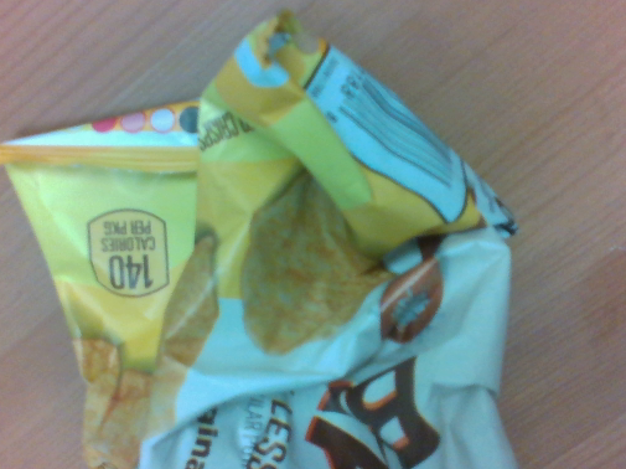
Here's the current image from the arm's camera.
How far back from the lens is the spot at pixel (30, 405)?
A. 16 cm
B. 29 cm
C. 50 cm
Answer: A
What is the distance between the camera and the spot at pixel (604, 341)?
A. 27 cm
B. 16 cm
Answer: B
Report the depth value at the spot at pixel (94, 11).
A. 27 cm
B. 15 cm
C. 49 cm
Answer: B
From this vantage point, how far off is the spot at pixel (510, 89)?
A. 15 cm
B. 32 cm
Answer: A
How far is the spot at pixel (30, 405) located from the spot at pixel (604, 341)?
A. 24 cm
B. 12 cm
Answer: B
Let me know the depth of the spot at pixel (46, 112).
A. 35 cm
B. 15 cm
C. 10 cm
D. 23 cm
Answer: B
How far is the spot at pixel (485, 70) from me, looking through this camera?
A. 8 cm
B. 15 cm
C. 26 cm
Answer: B
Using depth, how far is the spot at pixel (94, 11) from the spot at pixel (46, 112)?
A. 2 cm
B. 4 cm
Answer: A
